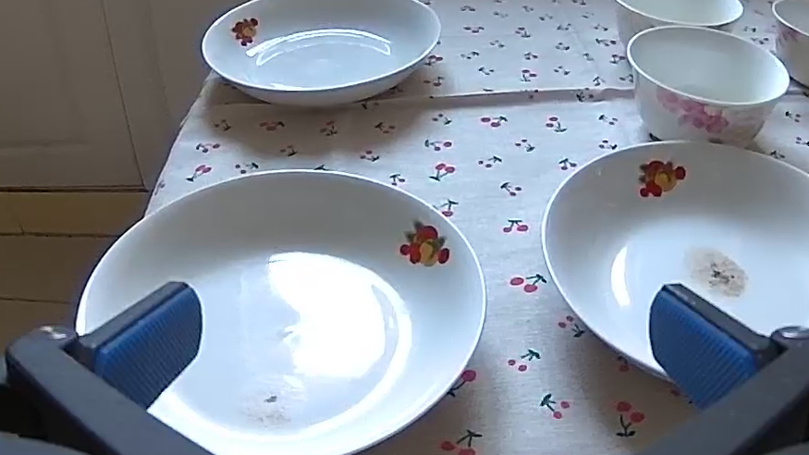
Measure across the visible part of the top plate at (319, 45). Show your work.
True size ~ 18.0 cm
Opposite edges: (203, 52), (437, 39)
Apparent size = sqrt((437 - 203)**2 + (52 - 39)**2) = 234 px
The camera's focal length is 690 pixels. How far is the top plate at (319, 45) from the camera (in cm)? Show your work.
Depth = focal length * true size / apparent size = 690 * 18.0 / 234 = 53.1 cm
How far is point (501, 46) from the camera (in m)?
0.572
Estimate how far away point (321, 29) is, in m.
0.587
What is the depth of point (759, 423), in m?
0.068
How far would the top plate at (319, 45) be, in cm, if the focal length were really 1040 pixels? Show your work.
Depth = focal length * true size / apparent size = 1040 * 18.0 / 234 = 80.0 cm
